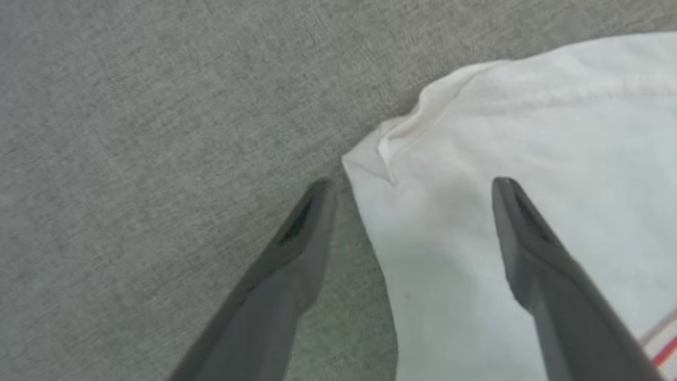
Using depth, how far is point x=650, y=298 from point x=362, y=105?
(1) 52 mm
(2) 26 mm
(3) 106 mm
3

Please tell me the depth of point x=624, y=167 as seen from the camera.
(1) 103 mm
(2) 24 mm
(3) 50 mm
1

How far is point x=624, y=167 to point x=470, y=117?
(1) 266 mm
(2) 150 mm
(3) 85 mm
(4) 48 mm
4

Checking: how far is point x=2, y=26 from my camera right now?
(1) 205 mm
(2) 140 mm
2

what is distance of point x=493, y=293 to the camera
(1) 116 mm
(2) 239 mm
1

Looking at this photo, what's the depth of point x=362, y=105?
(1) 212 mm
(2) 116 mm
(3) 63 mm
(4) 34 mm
2

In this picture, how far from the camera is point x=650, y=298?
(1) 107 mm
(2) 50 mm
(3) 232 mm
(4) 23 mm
1

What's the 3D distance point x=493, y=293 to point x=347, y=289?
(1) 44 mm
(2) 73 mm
1

